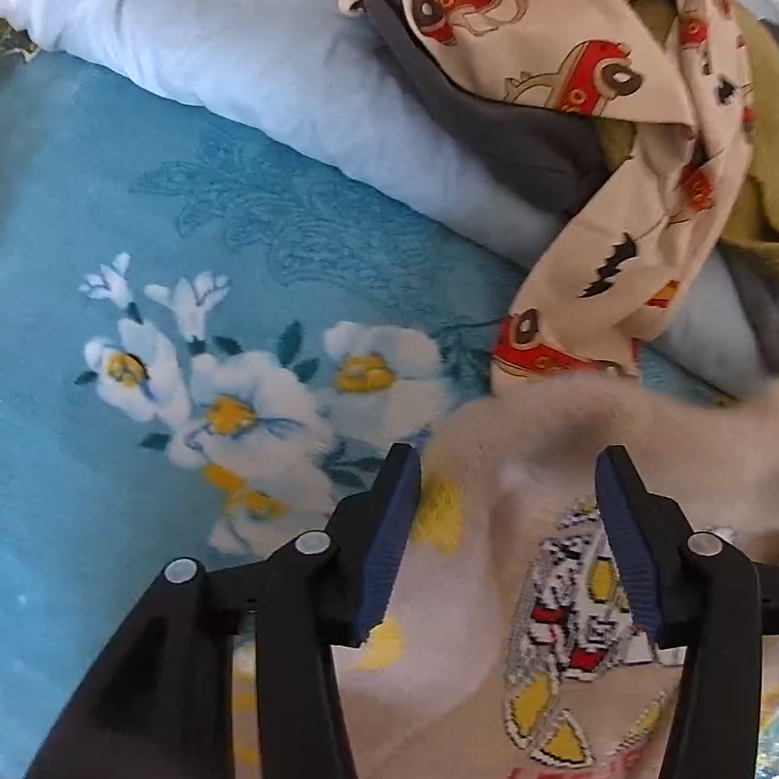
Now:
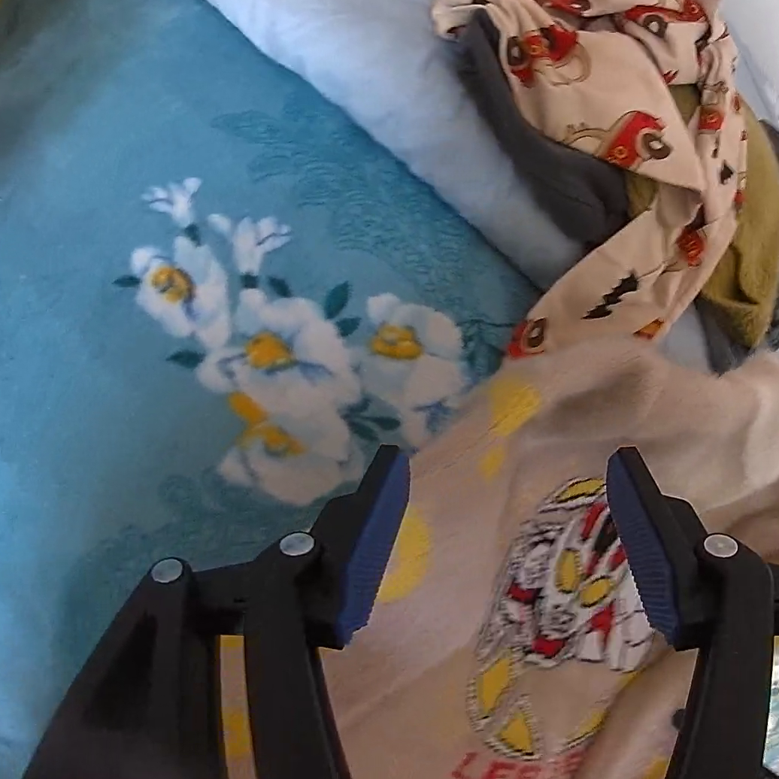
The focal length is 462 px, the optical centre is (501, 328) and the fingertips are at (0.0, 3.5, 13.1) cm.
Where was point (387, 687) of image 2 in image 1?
[408, 728]
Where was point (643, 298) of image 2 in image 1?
[647, 262]
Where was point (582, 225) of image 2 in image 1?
[552, 194]
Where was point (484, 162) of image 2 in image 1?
[422, 146]
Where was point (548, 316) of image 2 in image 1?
[536, 305]
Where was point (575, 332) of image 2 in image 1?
[574, 316]
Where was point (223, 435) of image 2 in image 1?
[207, 508]
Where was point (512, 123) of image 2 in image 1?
[438, 94]
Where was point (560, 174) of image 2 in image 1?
[510, 140]
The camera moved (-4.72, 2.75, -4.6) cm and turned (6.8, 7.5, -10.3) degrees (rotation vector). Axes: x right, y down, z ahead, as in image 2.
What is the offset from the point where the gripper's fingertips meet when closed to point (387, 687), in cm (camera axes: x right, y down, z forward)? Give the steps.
In image 1: (408, 728)
Lens distortion: too large to triangulate
Depth: about 18.3 cm
Right of the camera: about -6.0 cm
Down from the camera: about 18.9 cm
Offset = (right, down, depth) - fingertips = (-6.0, 18.9, 18.3) - (0.0, 3.5, 13.1) = (-6.0, 15.4, 5.2) cm
Would the fingertips close on that exact spot? no
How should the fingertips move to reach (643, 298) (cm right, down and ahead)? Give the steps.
In image 1: (647, 262)
Lens distortion: small
Corrected for the turn = (647, 262) rotated by (-6.8, -7.5, 10.3) degrees = (586, 339)
Parallax in x = 586 - 643 = -57 px
Pixels from centre = 586 - 501 = 85 px
Depth = (focal length * move right - pixels from centre * move ahead) / parallax = (462 * (-4.72) - 85 * (-4.6)) / (-57) = (-2180.64 - (-391)) / (-57) = -1789.64 / (-57) = 31.4 cm
Right of the camera: about 10.0 cm
Down from the camera: about -2.1 cm
Offset = (right, down, depth) - fingertips = (10.0, -2.1, 31.4) - (0.0, 3.5, 13.1) = (10.0, -5.6, 18.3) cm
Would the fingertips close on that exact spot? no
